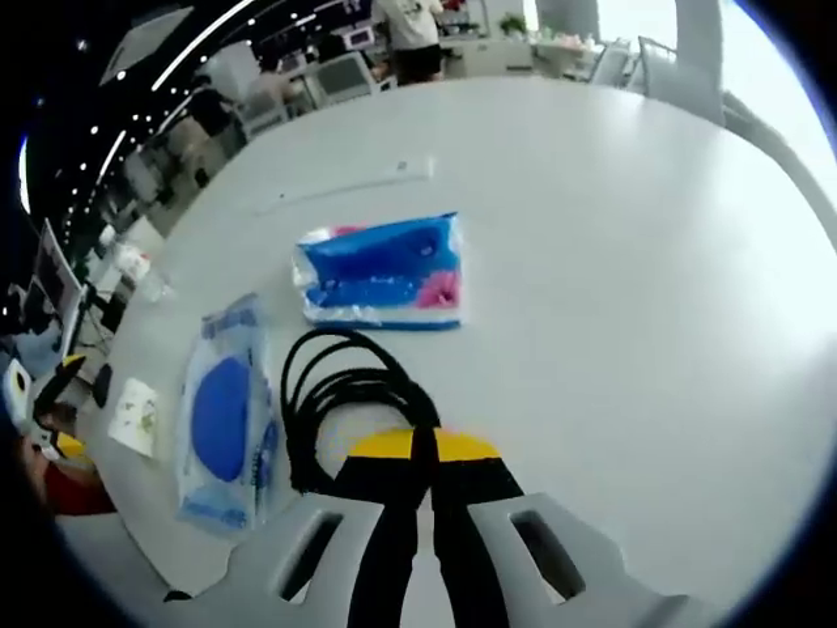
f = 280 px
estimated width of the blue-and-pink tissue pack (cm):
7.4
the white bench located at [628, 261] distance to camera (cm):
18.5
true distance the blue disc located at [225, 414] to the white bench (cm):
35.8
